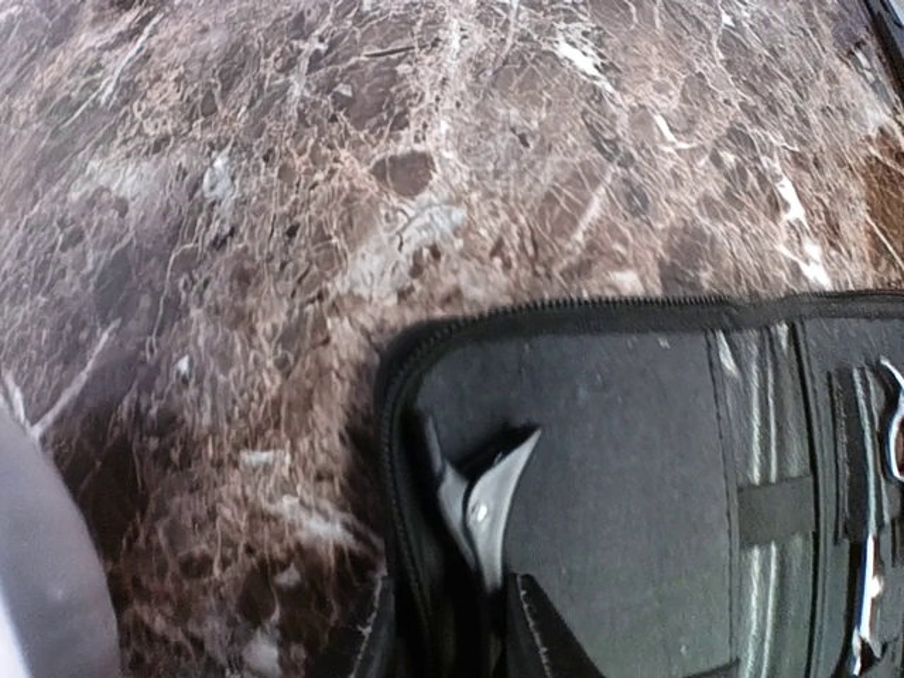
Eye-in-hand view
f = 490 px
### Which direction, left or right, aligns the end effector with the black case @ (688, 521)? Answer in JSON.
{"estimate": "right"}

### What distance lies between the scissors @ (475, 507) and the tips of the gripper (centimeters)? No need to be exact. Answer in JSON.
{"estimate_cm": 2}

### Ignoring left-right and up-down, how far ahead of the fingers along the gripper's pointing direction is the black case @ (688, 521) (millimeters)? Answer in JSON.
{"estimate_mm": 16}

